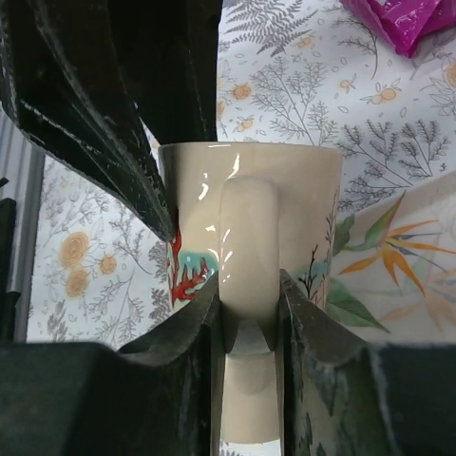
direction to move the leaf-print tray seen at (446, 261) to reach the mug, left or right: left
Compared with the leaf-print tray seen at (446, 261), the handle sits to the left in the photo.
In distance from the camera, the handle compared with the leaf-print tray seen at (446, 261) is closer.
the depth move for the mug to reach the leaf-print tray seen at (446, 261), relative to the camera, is farther
